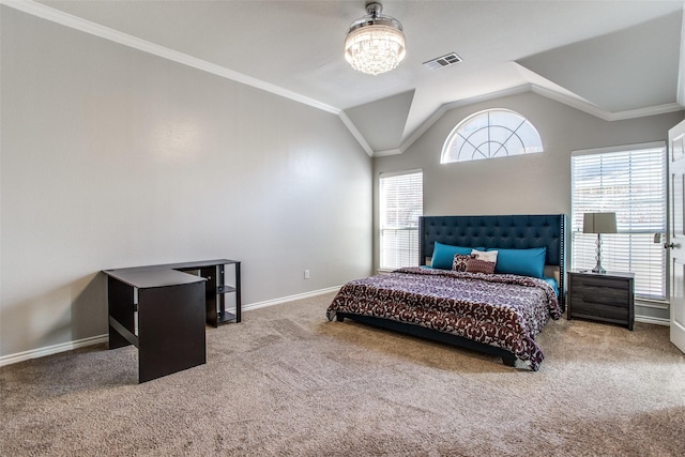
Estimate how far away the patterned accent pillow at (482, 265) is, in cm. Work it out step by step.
Edge pixels: (466, 264), (495, 268)
Actual size ≈ 34.8 cm
Size in pixels = √((495 − 466)² + (268 − 264)²) = 29 px
Focal length ≈ 350 px
Distance from the camera = focal length × actual size / size in pixels = 350 × 34.8 / 29 = 420.0 cm
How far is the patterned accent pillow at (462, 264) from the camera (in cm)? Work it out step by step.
Edge pixels: (453, 257), (471, 257)
Actual size ≈ 22.9 cm
Size in pixels = 471 − 453 = 18 px
Distance from the camera = focal length × actual size / size in pixels = 350 × 22.9 / 18 = 445.3 cm
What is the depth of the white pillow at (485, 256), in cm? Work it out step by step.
Edge pixels: (470, 254), (497, 256)
Actual size ≈ 32.9 cm
Size in pixels = √((497 − 470)² + (256 − 254)²) = 27 px
Distance from the camera = focal length × actual size / size in pixels = 350 × 32.9 / 27 = 426.5 cm
